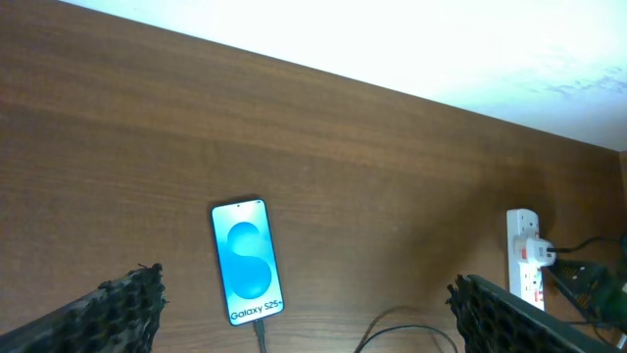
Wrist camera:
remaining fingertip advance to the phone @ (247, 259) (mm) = 266
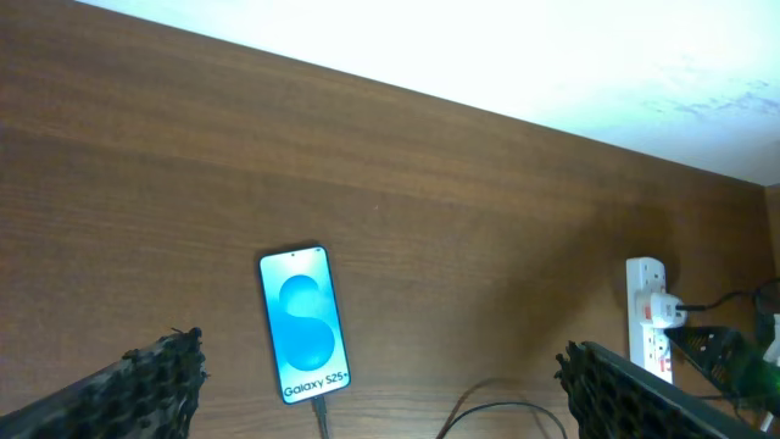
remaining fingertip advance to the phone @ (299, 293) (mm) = 282
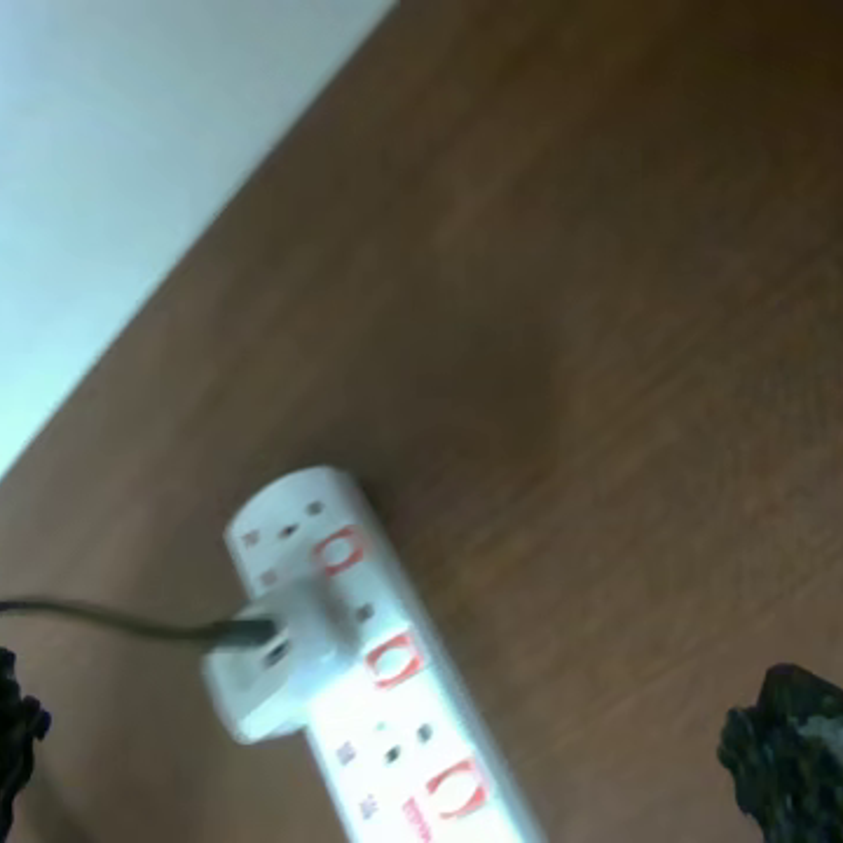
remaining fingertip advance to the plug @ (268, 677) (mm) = 169
